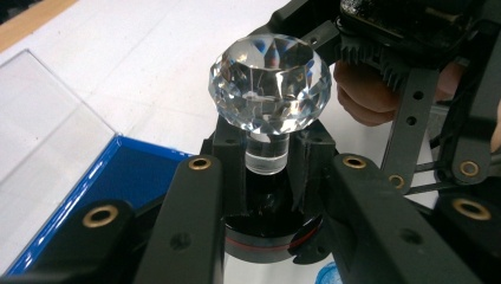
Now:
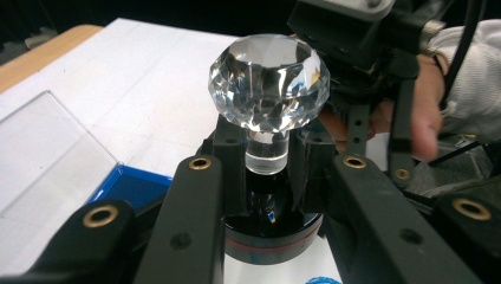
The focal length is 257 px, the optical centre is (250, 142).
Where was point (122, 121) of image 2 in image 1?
[121, 87]
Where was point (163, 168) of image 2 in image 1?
[166, 139]
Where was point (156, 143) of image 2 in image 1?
[159, 112]
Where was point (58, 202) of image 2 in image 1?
[55, 176]
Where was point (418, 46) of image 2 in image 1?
moved
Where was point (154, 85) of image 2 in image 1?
[156, 48]
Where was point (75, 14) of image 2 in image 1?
out of view
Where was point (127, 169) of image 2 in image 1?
[126, 141]
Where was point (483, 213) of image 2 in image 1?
on the gripper
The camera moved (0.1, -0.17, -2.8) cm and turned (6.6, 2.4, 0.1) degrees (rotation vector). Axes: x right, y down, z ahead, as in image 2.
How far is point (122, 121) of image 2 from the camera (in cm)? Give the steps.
In image 1: (121, 87)
Lens distortion: small
Corrected for the turn = (121, 87) rotated by (-6.6, -2.4, -0.1) degrees = (110, 117)
Disparity in x = 110 − 122 = -12 px
Pixels from centre = 110 − 250 = -140 px
Depth = (focal length × move right − pixels from centre × move ahead) ÷ disparity = (257 × 0.1 − (-140) × (-2.8)) ÷ (-12) = (25.7 − 392) ÷ (-12) = -366.3 ÷ (-12) = 30.5 cm
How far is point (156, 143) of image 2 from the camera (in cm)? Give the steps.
In image 1: (159, 112)
Lens distortion: small
Corrected for the turn = (159, 112) rotated by (-6.6, -2.4, -0.1) degrees = (147, 142)
Disparity in x = 147 − 156 = -9 px, too small to triangulate
Depth by eye ≈ 28.6 cm
